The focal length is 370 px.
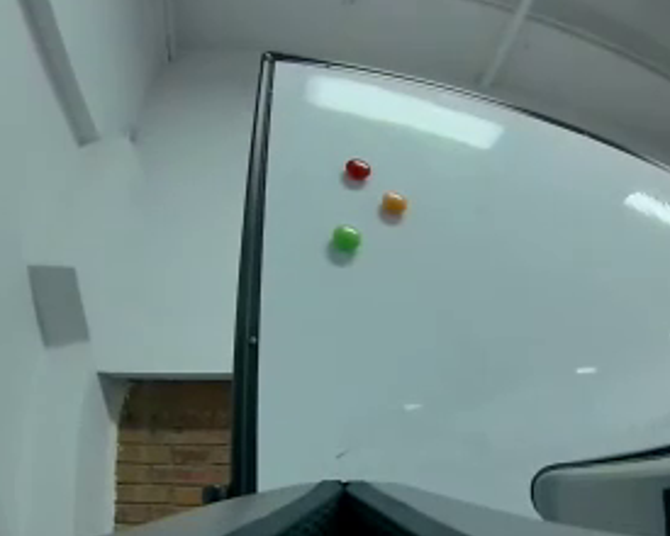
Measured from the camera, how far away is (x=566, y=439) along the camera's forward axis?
305 millimetres

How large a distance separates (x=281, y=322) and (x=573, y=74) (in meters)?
2.534

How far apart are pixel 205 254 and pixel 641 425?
1141mm

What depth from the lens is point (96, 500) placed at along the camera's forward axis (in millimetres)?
764

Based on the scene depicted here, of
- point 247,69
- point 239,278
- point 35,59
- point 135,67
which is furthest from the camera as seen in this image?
point 247,69

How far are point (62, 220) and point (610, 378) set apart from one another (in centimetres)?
127.4

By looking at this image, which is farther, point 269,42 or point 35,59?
point 269,42

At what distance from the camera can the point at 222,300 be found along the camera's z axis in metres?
1.077

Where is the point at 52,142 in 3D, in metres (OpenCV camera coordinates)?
(-0.810, -0.379, 0.899)

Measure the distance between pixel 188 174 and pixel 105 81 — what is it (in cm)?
43.5

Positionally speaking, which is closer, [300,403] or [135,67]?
[300,403]

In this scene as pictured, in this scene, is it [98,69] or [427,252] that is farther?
[98,69]

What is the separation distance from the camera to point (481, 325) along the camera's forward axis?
0.352 m

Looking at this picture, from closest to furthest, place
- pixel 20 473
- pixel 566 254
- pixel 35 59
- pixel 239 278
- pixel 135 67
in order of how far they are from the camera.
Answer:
pixel 239 278
pixel 566 254
pixel 20 473
pixel 35 59
pixel 135 67

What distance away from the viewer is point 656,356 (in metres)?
0.390

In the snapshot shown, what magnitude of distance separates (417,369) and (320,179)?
9.02 inches

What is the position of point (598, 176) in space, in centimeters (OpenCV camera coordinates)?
(46.9, -17.3, 57.4)

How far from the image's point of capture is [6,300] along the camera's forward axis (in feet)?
2.310

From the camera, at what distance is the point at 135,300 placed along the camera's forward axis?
1.021 m

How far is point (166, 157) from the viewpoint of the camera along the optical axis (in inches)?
51.82

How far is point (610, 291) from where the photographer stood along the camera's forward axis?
426 mm

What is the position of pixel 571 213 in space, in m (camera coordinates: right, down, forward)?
(0.347, -0.087, 0.488)

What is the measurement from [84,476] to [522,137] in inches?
47.97
